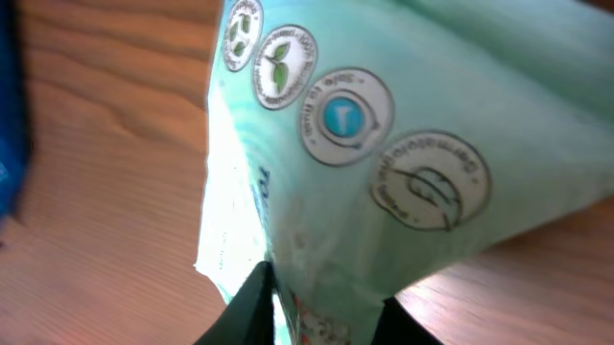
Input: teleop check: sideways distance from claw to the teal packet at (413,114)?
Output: 2.6 cm to the right
